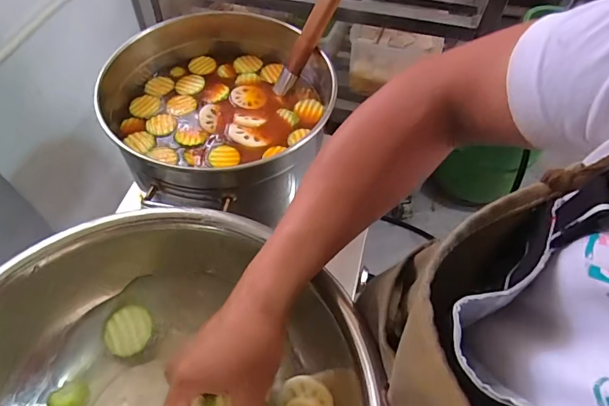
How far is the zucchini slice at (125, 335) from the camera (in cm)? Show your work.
Edge pixels: (128, 305), (128, 358)
Real span ≈ 5.7 cm
Apparent span = 358 - 305 = 53 px
Focal length ≈ 420 px
Distance from the camera = focal length · real span / apparent span = 420 · 5.7 / 53 = 45.2 cm
